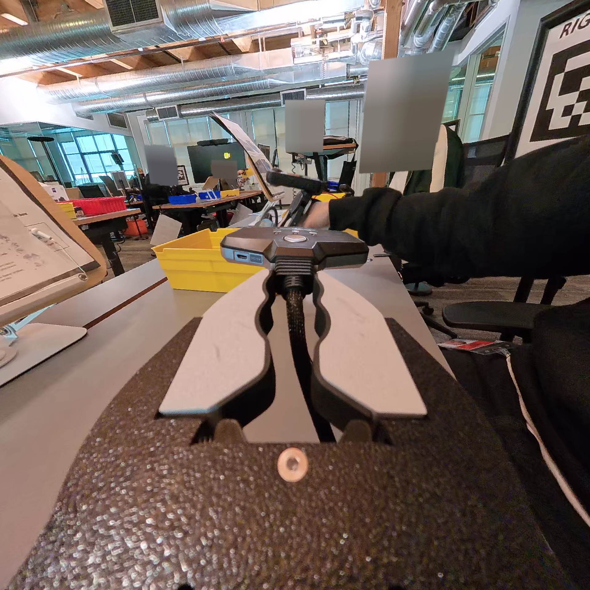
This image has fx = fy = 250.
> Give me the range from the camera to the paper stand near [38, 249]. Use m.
0.363
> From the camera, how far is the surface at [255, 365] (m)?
0.074
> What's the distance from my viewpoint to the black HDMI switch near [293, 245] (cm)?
15.0
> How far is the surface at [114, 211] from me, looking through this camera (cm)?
195.7
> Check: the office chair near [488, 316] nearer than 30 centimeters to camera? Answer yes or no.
No.
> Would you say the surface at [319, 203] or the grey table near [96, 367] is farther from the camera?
surface at [319, 203]
